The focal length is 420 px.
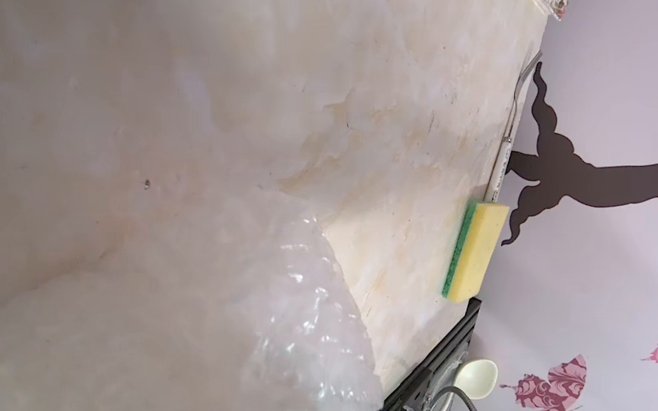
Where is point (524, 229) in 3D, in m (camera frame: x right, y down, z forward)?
(0.307, 0.037, 0.656)

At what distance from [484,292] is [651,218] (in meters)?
0.253

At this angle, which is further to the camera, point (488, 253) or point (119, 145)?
point (488, 253)

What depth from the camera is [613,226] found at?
0.587 m

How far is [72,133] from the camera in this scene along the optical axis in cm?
12.6

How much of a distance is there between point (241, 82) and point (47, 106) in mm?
71

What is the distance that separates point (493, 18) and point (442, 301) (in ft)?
0.987

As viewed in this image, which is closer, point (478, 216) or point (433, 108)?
point (433, 108)

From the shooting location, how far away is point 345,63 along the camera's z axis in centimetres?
22.6

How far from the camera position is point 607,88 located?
0.575 m

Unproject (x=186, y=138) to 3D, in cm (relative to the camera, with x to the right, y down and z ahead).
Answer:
(-5.2, -2.2, 15.8)

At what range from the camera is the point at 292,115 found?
20.3 cm

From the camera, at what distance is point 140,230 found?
151 mm

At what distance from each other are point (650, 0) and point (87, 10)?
64.9 centimetres

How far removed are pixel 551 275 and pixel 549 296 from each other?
0.032m

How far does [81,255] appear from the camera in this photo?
0.136 meters

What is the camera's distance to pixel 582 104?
1.947ft

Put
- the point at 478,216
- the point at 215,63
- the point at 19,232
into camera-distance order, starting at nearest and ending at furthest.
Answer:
the point at 19,232 → the point at 215,63 → the point at 478,216

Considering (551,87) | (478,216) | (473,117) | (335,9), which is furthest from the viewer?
(551,87)

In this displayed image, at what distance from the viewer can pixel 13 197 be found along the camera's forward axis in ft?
0.384

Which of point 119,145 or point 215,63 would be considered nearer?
point 119,145

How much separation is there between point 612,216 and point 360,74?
20.50 inches

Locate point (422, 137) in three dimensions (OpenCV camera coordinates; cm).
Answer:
(7.4, -4.8, 33.6)
